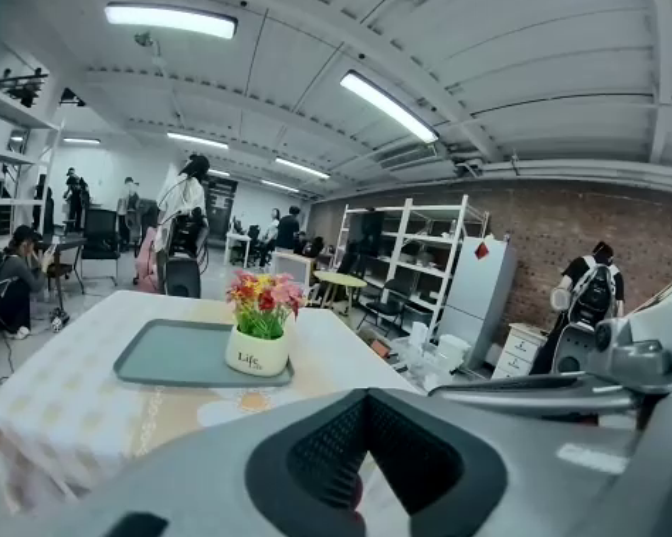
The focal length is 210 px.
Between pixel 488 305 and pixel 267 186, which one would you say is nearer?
pixel 488 305

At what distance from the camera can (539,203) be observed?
6.166ft

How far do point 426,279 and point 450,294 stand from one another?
3.232 ft

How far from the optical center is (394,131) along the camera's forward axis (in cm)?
282.4

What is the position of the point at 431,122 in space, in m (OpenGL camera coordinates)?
(1.163, 1.897, -2.312)

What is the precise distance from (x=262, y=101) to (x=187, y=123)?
2205 millimetres

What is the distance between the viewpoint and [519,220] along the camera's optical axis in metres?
2.100

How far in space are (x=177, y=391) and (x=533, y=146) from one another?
3520mm

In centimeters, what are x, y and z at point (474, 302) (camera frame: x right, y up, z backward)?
(145.4, -34.5, -196.7)

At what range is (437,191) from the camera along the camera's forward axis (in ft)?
10.967

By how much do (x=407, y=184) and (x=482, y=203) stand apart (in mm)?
1640

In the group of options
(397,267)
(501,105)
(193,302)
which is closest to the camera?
(193,302)

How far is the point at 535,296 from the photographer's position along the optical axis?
1833 millimetres

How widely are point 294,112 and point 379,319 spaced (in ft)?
11.169

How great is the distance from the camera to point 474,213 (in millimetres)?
2336

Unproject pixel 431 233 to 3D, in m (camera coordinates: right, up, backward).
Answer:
(1.571, 0.610, -3.327)

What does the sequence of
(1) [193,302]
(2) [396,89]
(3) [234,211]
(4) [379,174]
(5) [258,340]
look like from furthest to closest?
(3) [234,211], (4) [379,174], (2) [396,89], (1) [193,302], (5) [258,340]

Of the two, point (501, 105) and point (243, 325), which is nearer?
point (243, 325)

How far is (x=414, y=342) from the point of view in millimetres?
2000

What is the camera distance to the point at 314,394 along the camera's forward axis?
362 millimetres

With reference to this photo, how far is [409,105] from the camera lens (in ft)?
7.021

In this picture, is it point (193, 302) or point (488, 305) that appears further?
point (488, 305)

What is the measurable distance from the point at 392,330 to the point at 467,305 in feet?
3.638
